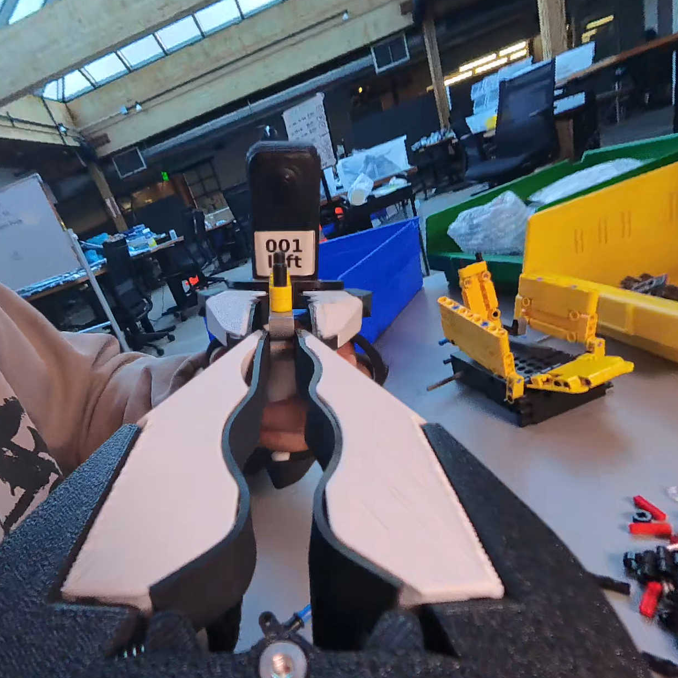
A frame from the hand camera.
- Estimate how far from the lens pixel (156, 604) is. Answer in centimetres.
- 6 cm
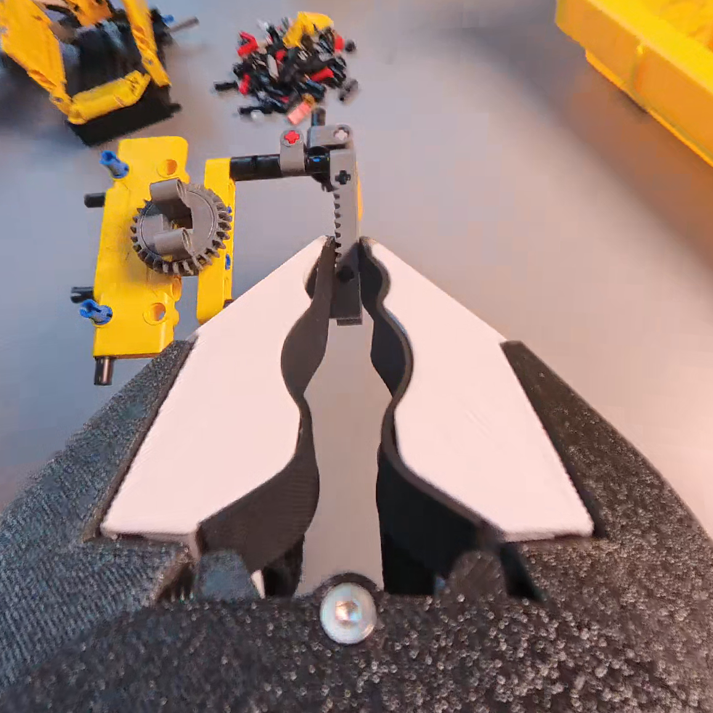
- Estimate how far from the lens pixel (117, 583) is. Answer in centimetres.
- 6 cm
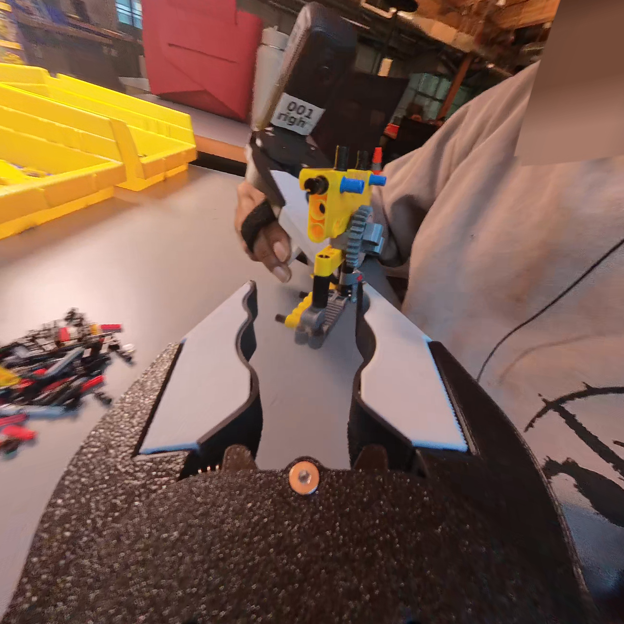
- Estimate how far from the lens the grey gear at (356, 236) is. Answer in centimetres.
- 12 cm
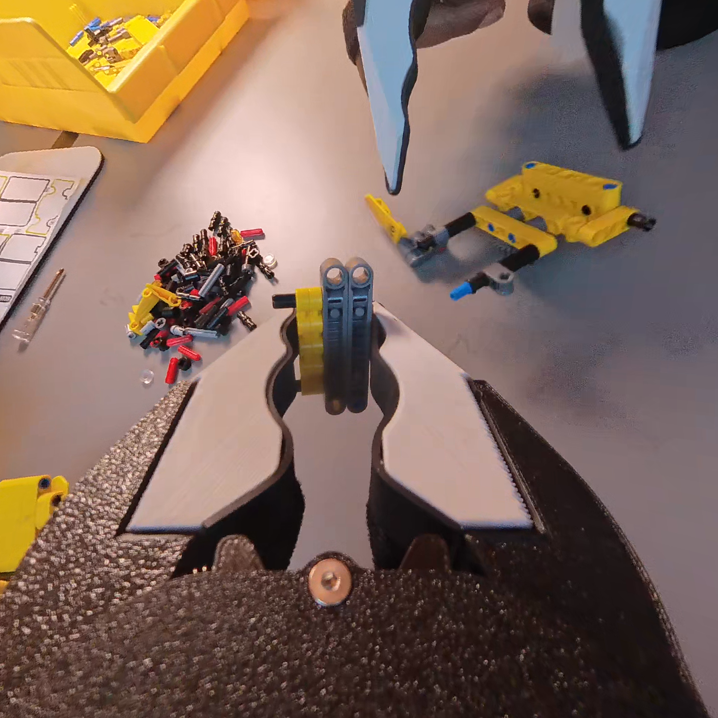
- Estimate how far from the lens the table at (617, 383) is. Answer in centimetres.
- 17 cm
